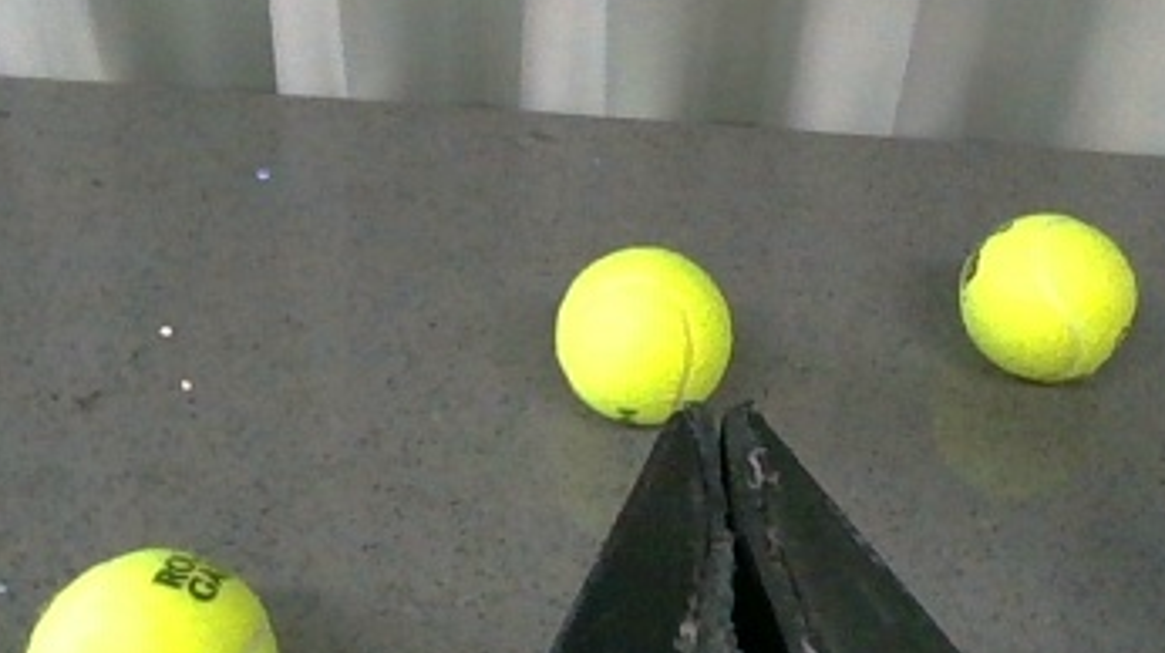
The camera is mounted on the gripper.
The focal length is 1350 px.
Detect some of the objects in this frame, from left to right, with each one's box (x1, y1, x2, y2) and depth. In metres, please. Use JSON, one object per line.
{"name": "yellow tennis ball", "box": [556, 246, 731, 424], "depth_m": 0.493}
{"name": "yellow tennis ball", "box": [960, 212, 1138, 384], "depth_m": 0.530}

